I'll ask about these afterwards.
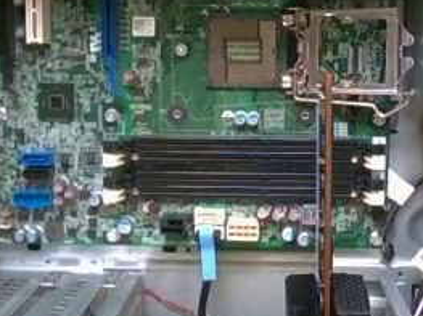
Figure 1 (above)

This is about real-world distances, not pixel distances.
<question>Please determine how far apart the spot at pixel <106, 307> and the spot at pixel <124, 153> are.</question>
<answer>roughly 85 mm</answer>
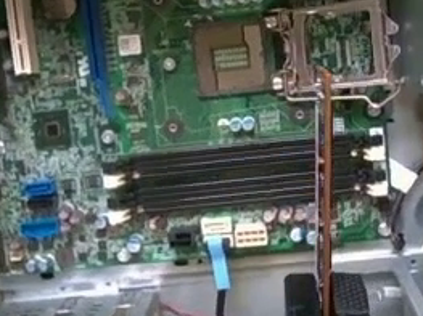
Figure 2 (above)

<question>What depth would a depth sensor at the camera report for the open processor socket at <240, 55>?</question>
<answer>Roughly 366 mm from the viewpoint.</answer>
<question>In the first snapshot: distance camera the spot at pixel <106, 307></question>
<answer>Around 362 mm.</answer>
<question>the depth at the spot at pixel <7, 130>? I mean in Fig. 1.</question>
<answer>The spot at pixel <7, 130> sits about 390 mm away.</answer>
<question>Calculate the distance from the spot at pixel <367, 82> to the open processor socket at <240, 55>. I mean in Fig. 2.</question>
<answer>Looks like 76 mm.</answer>
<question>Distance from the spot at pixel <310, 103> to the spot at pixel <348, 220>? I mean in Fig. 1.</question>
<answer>Roughly 74 mm in a straight line.</answer>
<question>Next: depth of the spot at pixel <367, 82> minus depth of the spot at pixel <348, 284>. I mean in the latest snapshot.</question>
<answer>Depth difference is 177 mm.</answer>
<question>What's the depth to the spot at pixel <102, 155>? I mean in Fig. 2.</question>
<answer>Somewhere near 386 mm.</answer>
